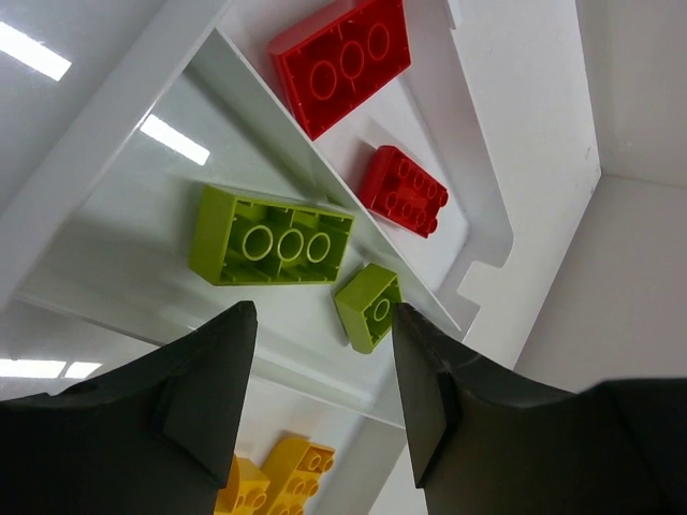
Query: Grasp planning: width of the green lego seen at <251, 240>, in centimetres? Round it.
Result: 3 cm
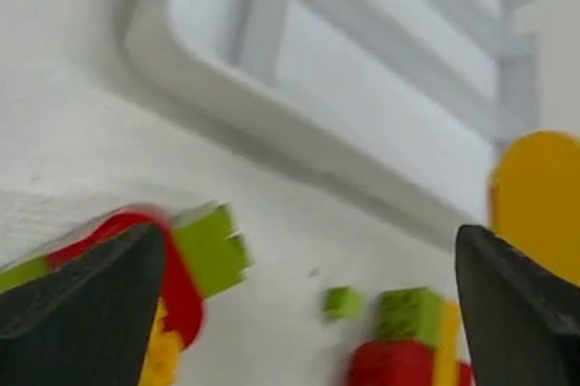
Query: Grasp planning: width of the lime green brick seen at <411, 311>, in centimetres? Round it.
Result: 4 cm
